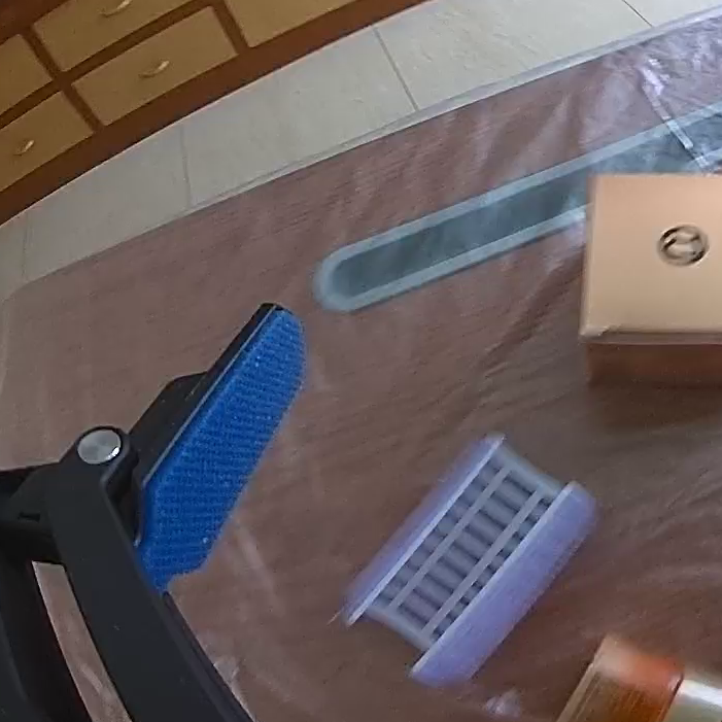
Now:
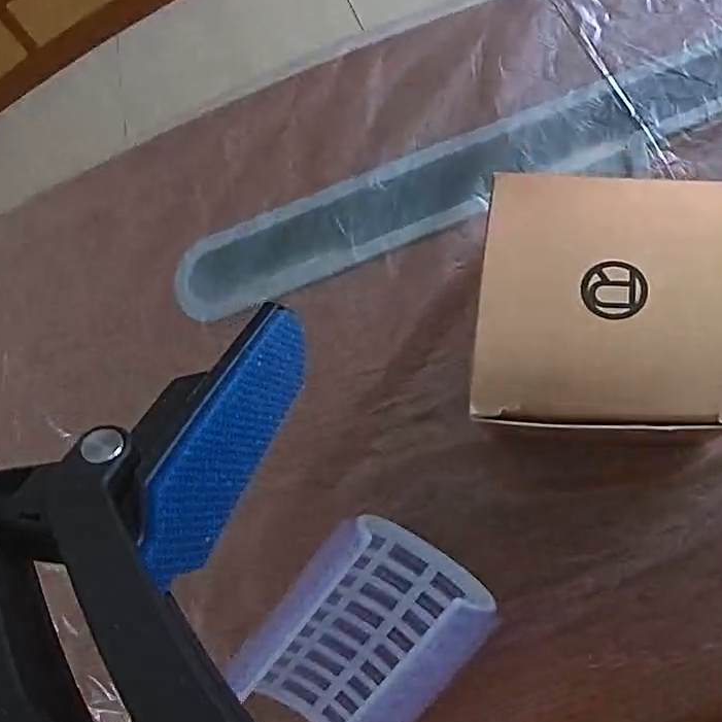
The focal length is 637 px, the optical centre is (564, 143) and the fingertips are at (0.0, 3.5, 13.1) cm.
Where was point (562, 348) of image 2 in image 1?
[645, 288]
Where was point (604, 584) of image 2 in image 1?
[678, 505]
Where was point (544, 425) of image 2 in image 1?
[634, 343]
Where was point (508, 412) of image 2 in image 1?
[609, 330]
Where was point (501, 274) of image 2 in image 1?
[604, 240]
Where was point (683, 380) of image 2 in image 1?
out of view
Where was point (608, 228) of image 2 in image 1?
[677, 209]
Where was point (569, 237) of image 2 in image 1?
[648, 215]
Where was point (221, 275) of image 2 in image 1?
[358, 277]
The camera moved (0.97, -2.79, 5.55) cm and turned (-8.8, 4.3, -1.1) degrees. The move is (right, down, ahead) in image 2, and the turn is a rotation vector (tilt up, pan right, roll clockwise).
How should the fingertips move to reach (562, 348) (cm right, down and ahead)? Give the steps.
Match in image 1: (645, 288)
Lens distortion: small
Without the rotation = (645, 288) rotated by (8.8, -4.3, 1.1) degrees = (594, 188)
Parallax in y = 188 − 348 = -160 px
Pixels from centre = 188 − 143 = 45 px
Depth = (focal length × move down − pixels from centre × move ahead) / parallax = (637 × (-2.79) − 45 × 5.55) / (-160) = (-1777.23 − 249.75) / (-160) = -2026.98 / (-160) = 12.7 cm
Right of the camera ≈ 0.0 cm
Down from the camera ≈ 4.3 cm
From the fingertips = (right, down, depth) − fingertips = (0.0, 4.3, 12.7) − (0.0, 3.5, 13.1) = (0.0, 0.8, -0.4) cm
Would the fingertips close on that exact spot? yes
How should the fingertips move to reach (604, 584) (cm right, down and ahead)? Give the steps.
Match in image 1: (678, 505)
Lens distortion: too large to triangulate
Estimated depth ≈ 13.3 cm
Right of the camera ≈ 1.0 cm
Down from the camera ≈ 11.2 cm
From the fingertips = (right, down, depth) − fingertips = (1.0, 11.2, 13.3) − (0.0, 3.5, 13.1) = (1.0, 7.7, 0.2) cm
Would the fingertips close on that exact spot? no
